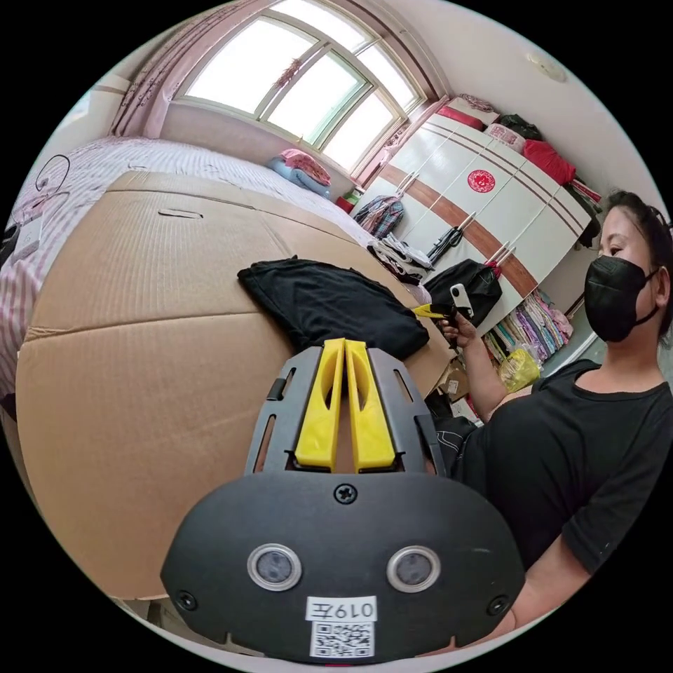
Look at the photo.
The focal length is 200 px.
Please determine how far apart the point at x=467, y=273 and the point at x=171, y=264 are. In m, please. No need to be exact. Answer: Just about 2.77 metres.
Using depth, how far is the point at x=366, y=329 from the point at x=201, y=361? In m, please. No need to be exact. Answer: About 0.35 metres.
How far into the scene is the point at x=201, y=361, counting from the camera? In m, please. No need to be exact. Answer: 0.22 metres or so.
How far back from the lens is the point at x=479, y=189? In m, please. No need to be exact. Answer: About 1.84 metres from the camera.
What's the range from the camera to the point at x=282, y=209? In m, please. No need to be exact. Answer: Roughly 0.87 metres.
